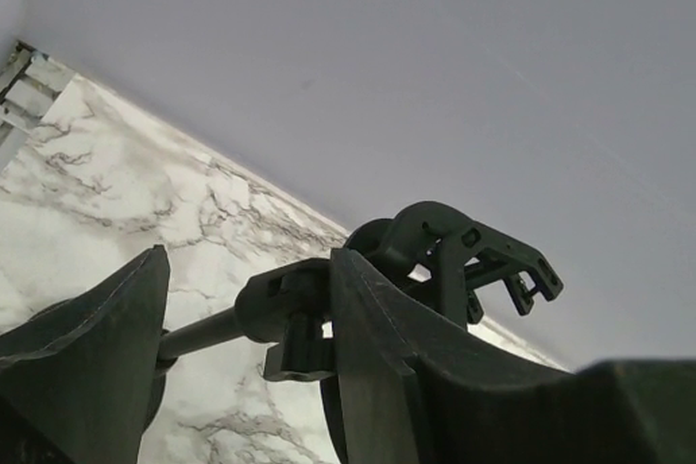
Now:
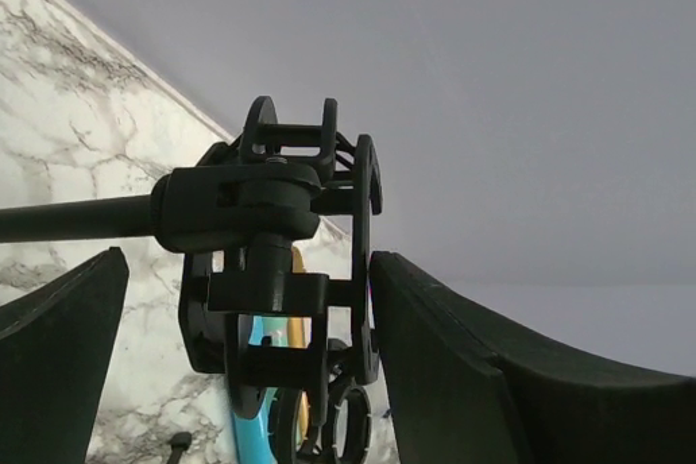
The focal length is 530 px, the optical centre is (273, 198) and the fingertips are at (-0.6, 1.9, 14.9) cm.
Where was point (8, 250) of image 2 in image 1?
[233, 397]
